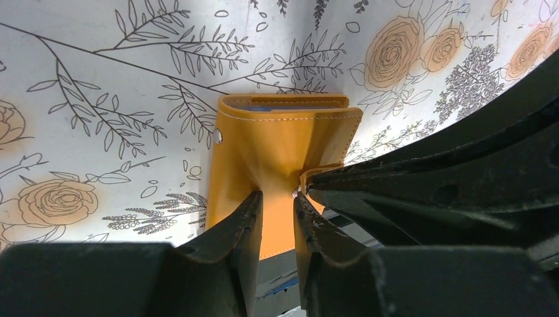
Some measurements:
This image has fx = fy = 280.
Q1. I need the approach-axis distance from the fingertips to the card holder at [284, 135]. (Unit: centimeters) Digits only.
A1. 1.1

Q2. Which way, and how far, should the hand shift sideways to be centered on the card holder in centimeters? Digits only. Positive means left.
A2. -0.4

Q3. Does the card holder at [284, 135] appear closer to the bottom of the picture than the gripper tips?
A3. no

